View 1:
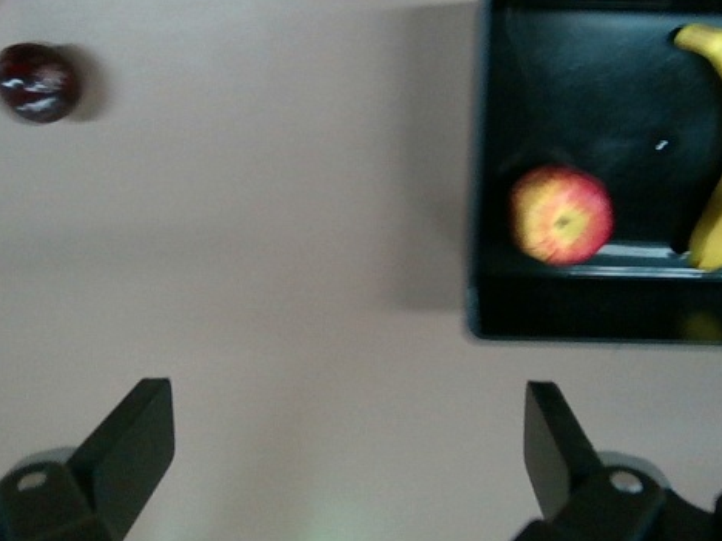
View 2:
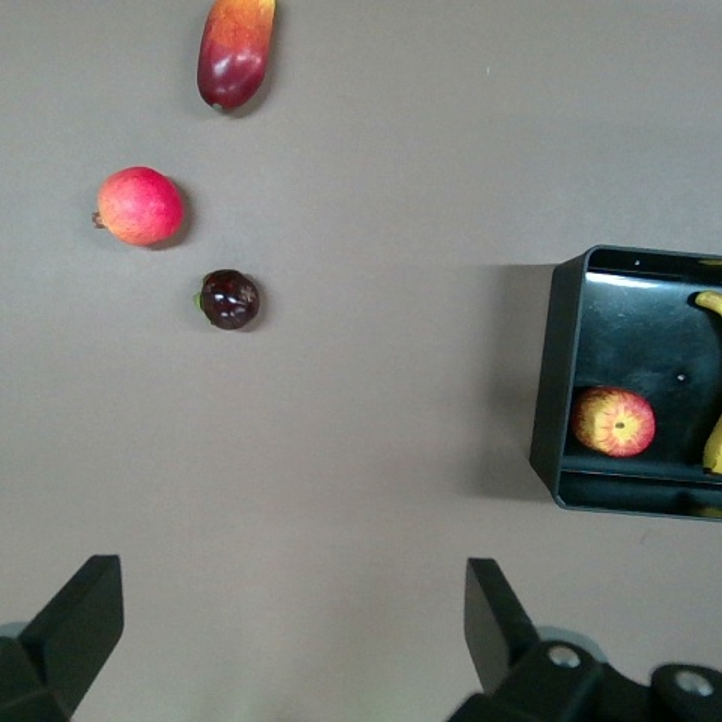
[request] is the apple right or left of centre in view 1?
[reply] Right
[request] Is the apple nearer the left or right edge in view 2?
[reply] Right
